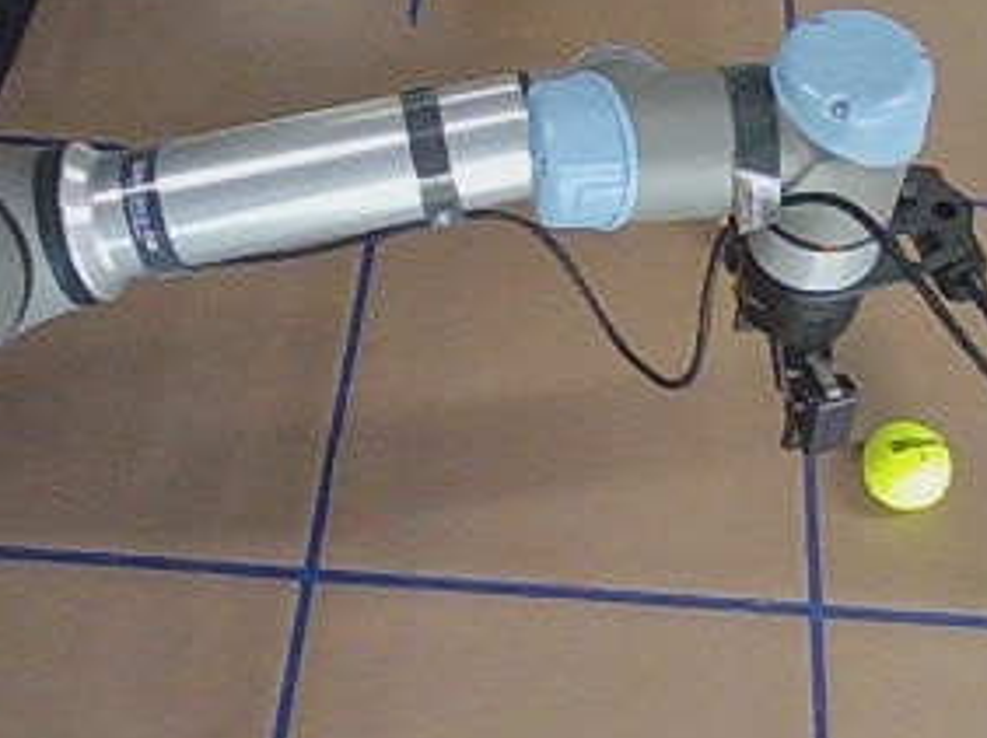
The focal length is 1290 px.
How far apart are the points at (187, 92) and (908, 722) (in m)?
0.879
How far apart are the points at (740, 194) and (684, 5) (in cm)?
78.6
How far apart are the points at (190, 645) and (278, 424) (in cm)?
18.9
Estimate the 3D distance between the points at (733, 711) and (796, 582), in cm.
11.4
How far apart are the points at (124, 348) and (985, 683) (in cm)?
76.1
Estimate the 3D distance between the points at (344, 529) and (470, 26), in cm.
55.7
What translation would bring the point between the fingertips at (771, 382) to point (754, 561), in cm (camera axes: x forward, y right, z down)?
16.1, 1.3, 16.3
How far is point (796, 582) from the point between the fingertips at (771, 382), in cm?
23.8
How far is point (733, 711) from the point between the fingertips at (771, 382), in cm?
27.4
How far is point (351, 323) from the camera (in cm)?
115.3
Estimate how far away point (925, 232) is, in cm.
73.9
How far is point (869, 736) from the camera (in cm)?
95.0
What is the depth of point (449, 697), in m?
0.968
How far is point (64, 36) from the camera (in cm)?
134.8
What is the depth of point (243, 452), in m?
1.079
